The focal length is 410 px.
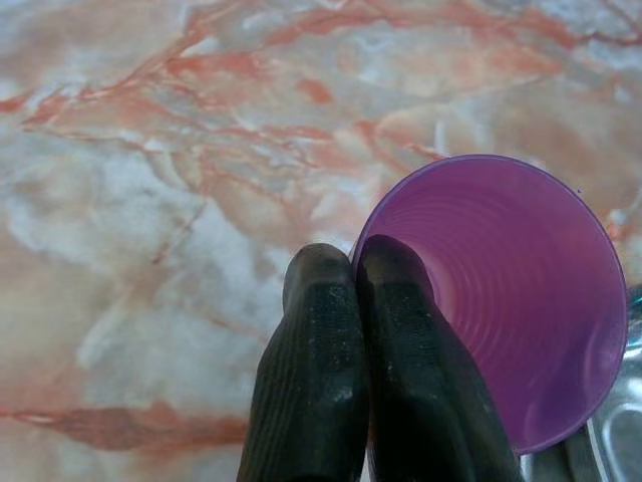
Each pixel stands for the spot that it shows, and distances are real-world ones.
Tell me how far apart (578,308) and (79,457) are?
7.34 inches

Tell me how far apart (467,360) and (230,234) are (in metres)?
0.17

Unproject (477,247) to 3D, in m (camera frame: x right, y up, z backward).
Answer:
(0.056, -0.002, -0.146)

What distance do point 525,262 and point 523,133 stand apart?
205 millimetres

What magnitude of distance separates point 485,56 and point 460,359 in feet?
1.13

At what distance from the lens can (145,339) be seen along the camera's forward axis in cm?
18.3

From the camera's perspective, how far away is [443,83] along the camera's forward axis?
0.31 metres

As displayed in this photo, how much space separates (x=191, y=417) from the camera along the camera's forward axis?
6.79 inches

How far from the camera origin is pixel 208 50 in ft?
0.91

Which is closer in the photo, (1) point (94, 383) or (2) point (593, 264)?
(2) point (593, 264)

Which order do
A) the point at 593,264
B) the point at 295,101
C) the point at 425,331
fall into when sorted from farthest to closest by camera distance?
the point at 295,101
the point at 593,264
the point at 425,331

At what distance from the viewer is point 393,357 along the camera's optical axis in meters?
0.06

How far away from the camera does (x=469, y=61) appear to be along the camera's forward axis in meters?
0.33

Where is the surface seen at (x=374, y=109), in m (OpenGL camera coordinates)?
(0.037, 0.091, -0.280)

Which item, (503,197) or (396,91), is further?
(396,91)

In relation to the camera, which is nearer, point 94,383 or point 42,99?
point 94,383

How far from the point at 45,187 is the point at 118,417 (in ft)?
0.40

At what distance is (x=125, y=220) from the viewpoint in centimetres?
20.8

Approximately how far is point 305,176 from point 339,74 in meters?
0.10

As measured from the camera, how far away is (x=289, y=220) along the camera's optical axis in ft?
0.74

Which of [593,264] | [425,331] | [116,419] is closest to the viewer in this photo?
[425,331]

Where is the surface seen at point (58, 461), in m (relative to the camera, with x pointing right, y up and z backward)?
(-0.102, -0.085, -0.157)

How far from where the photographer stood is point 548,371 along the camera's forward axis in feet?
0.40
